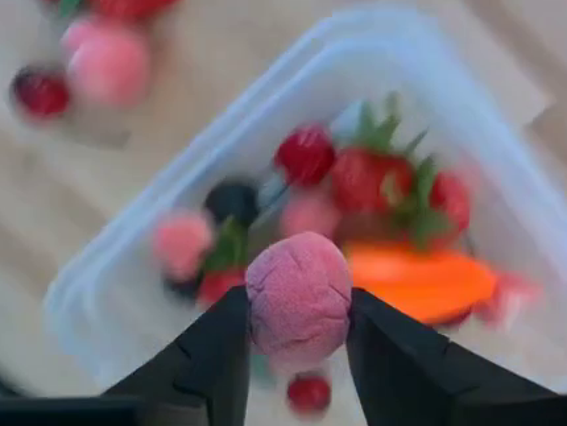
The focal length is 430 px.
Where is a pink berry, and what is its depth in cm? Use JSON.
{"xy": [298, 298], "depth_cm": 9.5}
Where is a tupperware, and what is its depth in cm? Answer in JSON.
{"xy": [559, 293], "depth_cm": 20.8}
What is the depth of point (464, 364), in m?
0.07
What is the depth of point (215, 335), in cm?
7.6
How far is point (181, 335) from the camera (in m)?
0.08
